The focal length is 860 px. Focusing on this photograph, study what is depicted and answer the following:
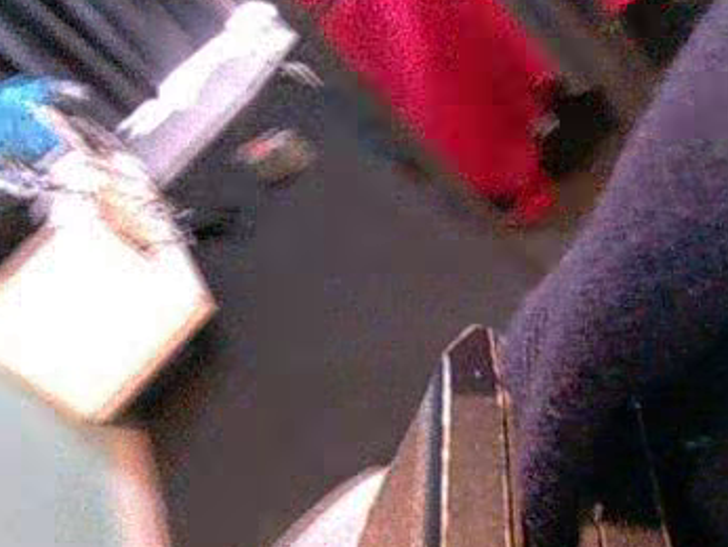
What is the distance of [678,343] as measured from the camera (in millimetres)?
61

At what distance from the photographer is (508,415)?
0.249 feet

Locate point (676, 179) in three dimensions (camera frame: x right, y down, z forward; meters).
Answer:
(0.023, -0.007, 0.060)

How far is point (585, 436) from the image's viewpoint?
6.7cm

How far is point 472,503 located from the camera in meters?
0.07

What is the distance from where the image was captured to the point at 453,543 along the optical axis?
0.07m

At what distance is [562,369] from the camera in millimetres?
66

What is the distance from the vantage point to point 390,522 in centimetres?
7.4

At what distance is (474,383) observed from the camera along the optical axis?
79mm

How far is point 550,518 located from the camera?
0.07 m
